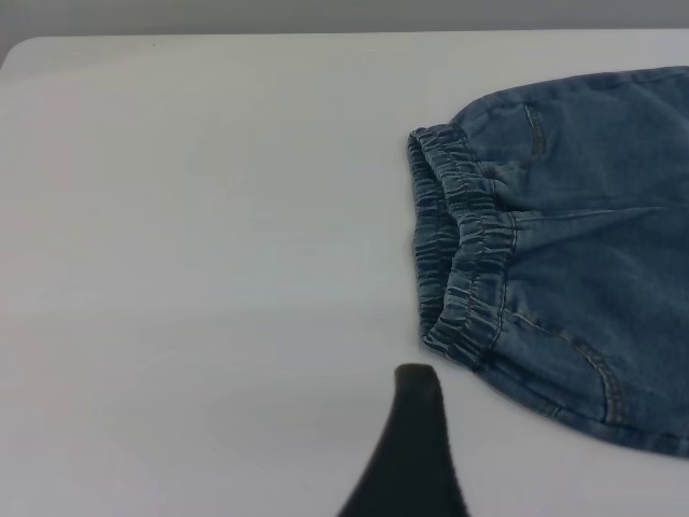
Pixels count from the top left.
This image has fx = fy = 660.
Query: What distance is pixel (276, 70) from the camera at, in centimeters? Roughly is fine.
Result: 68
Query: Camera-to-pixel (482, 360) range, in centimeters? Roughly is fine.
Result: 47
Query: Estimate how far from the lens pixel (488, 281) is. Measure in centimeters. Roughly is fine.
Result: 50
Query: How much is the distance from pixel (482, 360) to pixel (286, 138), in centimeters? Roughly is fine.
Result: 28
